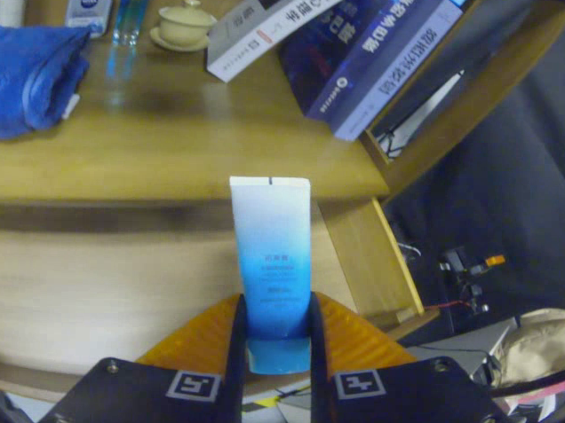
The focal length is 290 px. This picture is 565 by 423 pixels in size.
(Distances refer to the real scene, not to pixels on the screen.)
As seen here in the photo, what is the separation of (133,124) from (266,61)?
0.894 ft

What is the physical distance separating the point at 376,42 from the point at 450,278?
1.05m

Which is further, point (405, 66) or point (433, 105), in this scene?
point (433, 105)

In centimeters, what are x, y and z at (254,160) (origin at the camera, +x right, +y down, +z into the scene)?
(-2.7, -5.5, 27.2)

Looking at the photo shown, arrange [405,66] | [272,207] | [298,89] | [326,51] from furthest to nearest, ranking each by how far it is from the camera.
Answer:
[298,89] → [326,51] → [405,66] → [272,207]

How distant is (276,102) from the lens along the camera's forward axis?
1.133ft

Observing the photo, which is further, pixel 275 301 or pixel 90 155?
pixel 90 155

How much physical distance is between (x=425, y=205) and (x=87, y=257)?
3.755 feet

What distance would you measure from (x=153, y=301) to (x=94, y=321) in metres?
0.07

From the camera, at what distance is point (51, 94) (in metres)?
0.15

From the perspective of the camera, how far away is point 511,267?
2.529 feet

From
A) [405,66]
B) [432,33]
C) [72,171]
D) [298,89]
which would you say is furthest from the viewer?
[298,89]

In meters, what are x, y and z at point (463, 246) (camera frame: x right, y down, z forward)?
(0.674, 0.161, 0.933)

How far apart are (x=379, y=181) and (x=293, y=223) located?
0.809 feet

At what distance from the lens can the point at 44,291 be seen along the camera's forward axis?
21.2cm

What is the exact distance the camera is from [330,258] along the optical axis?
391mm

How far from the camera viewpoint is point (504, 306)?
788mm

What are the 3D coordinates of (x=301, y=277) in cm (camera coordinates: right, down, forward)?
(0.9, 3.5, 13.1)

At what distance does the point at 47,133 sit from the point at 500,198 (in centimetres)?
113.1

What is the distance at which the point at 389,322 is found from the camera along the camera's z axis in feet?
0.94

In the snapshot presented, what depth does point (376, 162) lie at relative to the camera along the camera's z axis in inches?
13.90

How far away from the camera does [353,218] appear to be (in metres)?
0.37
